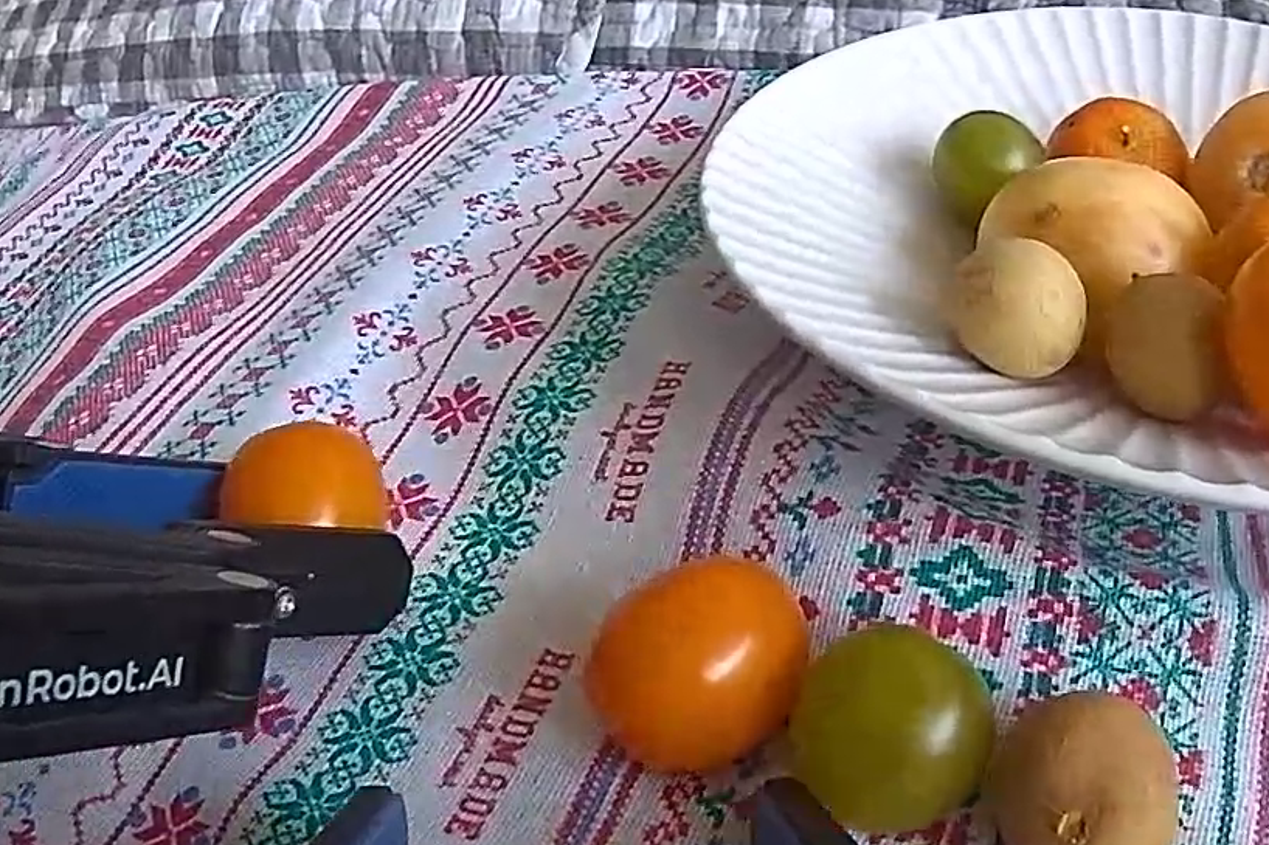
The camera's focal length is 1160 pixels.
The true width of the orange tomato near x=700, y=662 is 3 cm.
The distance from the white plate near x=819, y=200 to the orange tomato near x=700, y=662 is 12 cm.
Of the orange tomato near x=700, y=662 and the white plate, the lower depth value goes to the orange tomato.
